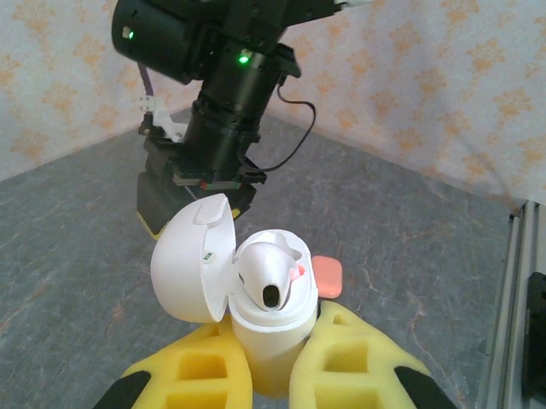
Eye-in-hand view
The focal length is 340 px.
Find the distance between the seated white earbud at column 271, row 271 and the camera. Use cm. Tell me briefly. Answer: Maybe 7 centimeters.
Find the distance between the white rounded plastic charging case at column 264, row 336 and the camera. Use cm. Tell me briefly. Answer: Maybe 7 centimeters.
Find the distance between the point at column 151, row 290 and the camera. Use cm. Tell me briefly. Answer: Maybe 40 centimeters.
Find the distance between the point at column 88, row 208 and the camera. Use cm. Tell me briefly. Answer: Maybe 50 centimeters.
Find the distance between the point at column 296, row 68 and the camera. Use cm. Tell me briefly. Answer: Maybe 26 centimeters.
